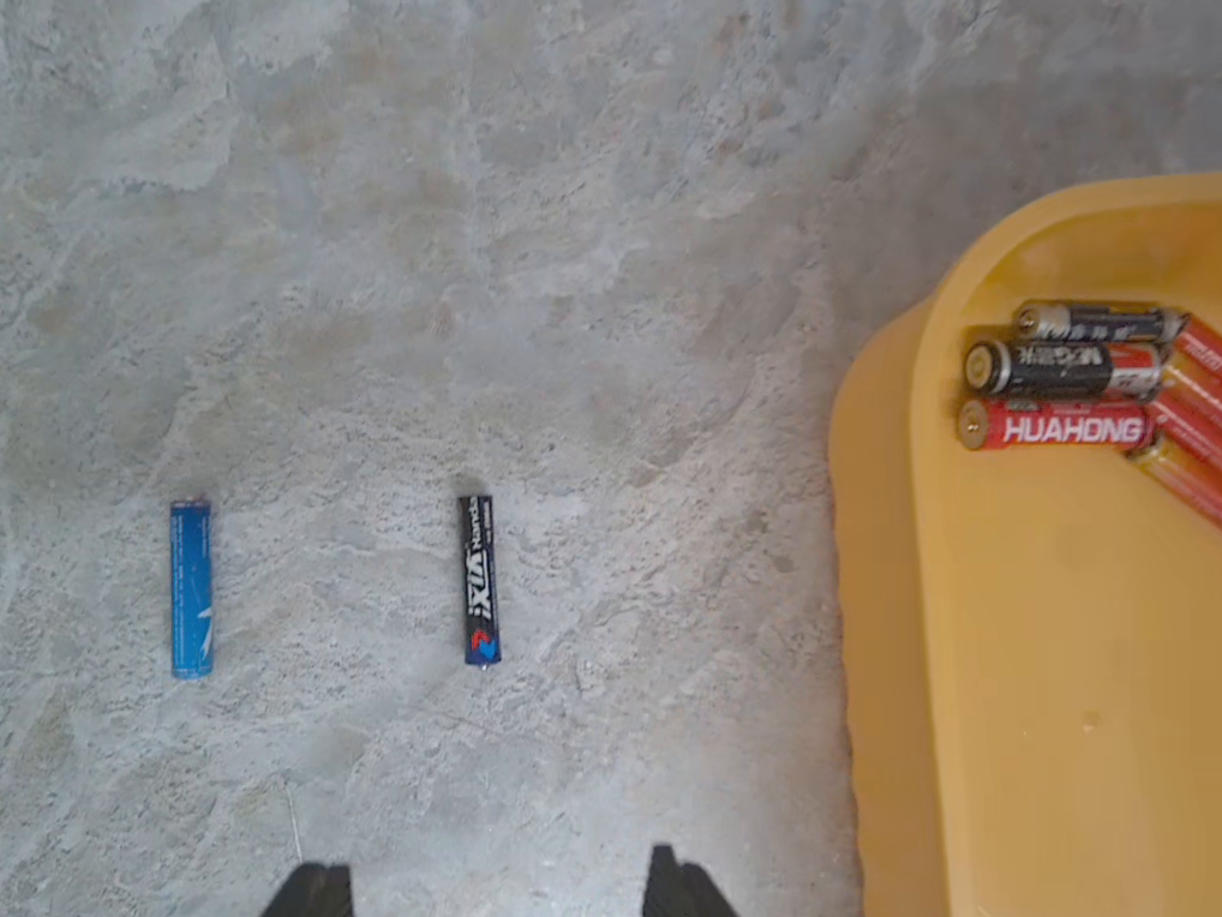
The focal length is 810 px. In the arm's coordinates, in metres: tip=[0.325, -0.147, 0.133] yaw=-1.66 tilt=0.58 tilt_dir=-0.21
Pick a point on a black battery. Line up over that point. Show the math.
Black battery: at (478, 580)
Spot straight below the gripper: (477, 678)
Gap right in the image ≈ 0.000 m
Gap up in the image ≈ 0.024 m
Image right, in the arm's axes = (cos(yaw), sin(yaw)) = (cos(-1.66), sin(-1.66)) = (-0.089, -0.996)
Image up, in the arm's axes = (-sin(yaw), cos(yaw)) = (0.996, -0.089)
Move = gap right × image right + gap up × image up = 0.000 × (-0.089, -0.996) + 0.024 × (0.996, -0.089) = (0.024, -0.002) m
Goal = tip + move = (0.325, -0.147) + (0.024, -0.002) = (0.349, -0.149) m
Distance to move = √(0.024² + (-0.002)²) = 0.024 m
Lined up before the move (within 0.02 m)? 0.024 ≥ 0.02, so no
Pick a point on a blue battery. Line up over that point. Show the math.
Blue battery: at (190, 588)
Spot straight below the gripper: (477, 678)
Gap right in the image ≈ -0.073 m
Gap up in the image ≈ 0.024 m
Image right, in the arm's axes = (cos(yaw), sin(yaw)) = (cos(-1.66), sin(-1.66)) = (-0.089, -0.996)
Image up, in the arm's axes = (-sin(yaw), cos(yaw)) = (0.996, -0.089)
Move = gap right × image right + gap up × image up = -0.073 × (-0.089, -0.996) + 0.024 × (0.996, -0.089) = (0.030, 0.071) m
Goal = tip + move = (0.325, -0.147) + (0.030, 0.071) = (0.355, -0.076) m
Distance to move = √(0.030² + 0.071²) = 0.077 m
Lined up before the move (within 0.02 m)? 0.077 ≥ 0.02, so no
